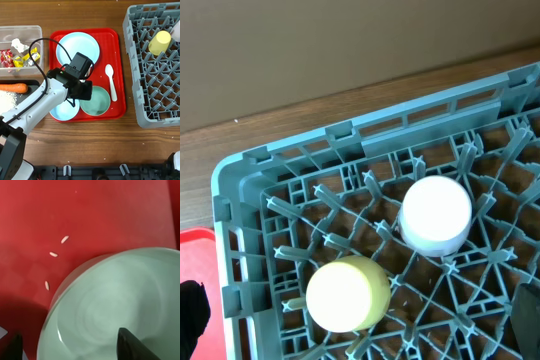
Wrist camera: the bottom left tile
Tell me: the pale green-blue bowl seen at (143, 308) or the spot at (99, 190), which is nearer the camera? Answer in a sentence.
The closer one is the spot at (99, 190).
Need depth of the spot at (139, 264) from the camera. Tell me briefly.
Somewhere near 6.2 inches.
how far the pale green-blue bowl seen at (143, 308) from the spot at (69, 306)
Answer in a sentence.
I'd say 2.3 inches.
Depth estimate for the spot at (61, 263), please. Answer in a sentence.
That's 5.8 inches.
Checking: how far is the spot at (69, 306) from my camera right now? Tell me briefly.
Looks like 6.1 inches.
